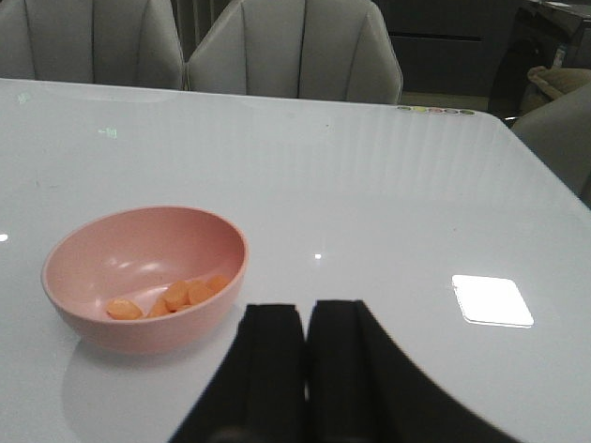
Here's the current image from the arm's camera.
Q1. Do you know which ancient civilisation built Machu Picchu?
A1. Machu Picchu was built by the Inca in the 15th century.

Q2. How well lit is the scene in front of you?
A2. Brightly and fairly evenly lit.

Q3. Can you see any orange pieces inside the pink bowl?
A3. Yes, several orange pieces.

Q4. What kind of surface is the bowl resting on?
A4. It is resting on a smooth white table.

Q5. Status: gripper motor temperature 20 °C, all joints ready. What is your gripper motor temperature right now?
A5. 20 °C

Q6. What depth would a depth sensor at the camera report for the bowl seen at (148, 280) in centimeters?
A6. About 37.4 centimeters

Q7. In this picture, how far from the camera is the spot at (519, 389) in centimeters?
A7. About 32.0 centimeters

